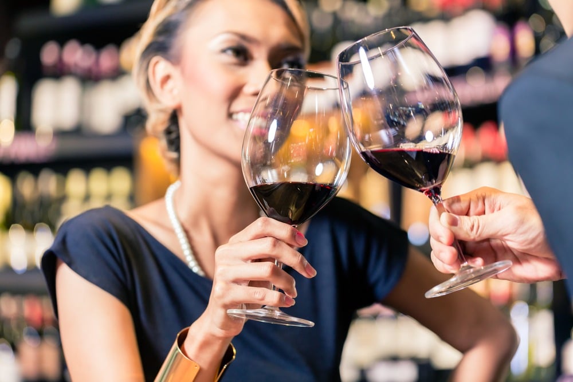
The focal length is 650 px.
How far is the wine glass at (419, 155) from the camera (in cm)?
70.2
